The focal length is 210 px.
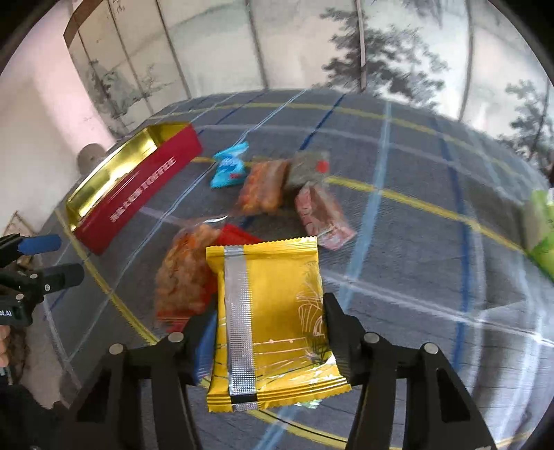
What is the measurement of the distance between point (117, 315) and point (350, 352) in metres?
0.20

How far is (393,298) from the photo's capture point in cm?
13.3

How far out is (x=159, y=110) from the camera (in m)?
1.19

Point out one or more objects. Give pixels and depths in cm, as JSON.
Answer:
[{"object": "yellow snack packet", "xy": [273, 311], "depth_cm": 10.2}]

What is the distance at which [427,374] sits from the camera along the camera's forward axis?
1.86 inches

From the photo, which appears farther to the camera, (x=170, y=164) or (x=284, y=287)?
(x=170, y=164)

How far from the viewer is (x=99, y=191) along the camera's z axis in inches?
12.10

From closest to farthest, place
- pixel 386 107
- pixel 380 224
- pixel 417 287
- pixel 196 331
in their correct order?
1. pixel 196 331
2. pixel 417 287
3. pixel 380 224
4. pixel 386 107

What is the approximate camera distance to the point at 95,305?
0.17 m

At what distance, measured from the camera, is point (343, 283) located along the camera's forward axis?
148 millimetres

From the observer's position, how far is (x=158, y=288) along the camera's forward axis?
139 mm

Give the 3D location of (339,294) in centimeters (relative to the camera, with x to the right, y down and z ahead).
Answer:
(4.8, 4.0, 14.4)

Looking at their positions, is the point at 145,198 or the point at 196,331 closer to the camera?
the point at 196,331

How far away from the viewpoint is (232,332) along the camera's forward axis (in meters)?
0.09

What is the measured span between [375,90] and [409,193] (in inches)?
31.69

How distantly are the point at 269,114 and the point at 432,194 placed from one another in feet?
1.03

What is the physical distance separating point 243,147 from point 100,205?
19.4 cm

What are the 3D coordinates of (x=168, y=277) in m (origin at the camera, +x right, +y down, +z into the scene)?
(-0.075, 0.028, 0.139)
